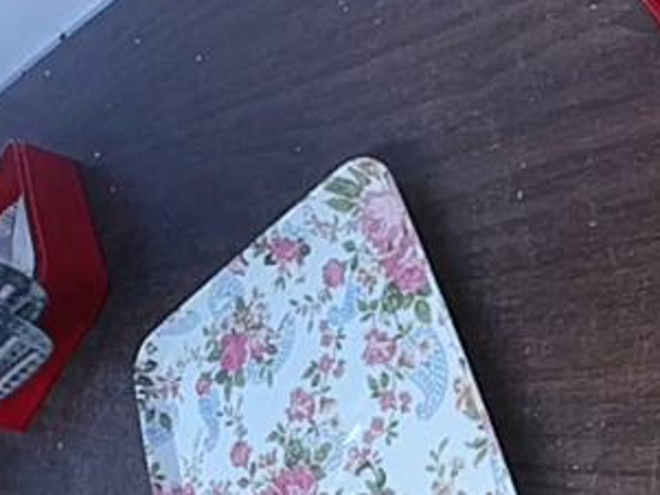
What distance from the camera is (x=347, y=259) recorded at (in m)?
0.361

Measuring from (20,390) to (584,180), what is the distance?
0.453m

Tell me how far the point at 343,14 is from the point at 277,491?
26.6cm

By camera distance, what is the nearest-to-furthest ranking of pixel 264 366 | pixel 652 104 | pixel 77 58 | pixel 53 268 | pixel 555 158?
1. pixel 652 104
2. pixel 555 158
3. pixel 264 366
4. pixel 53 268
5. pixel 77 58

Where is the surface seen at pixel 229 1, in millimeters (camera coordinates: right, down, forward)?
(-72, -178, 515)

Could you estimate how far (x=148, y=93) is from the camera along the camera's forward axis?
1.842 feet

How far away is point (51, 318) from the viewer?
50.8cm

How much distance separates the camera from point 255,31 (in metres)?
0.478

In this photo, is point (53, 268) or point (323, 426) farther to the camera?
point (53, 268)

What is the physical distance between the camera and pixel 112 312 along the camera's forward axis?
20.20 inches

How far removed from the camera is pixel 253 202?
16.95 inches

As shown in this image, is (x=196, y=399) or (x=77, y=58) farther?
(x=77, y=58)

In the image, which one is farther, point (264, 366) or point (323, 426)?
point (264, 366)

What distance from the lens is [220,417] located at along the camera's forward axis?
394mm

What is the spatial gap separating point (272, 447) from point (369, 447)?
0.062m

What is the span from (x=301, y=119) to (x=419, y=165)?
9.8 cm

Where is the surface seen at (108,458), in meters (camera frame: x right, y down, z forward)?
(-0.149, 0.141, 0.470)

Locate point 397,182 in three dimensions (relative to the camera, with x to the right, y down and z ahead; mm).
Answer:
(32, -31, 354)

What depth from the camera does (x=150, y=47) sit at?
582 millimetres

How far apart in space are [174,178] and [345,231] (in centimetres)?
17.8

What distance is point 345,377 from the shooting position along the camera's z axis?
0.340 m

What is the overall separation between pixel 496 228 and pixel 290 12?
0.737ft

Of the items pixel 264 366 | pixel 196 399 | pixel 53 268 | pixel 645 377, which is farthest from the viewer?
pixel 53 268
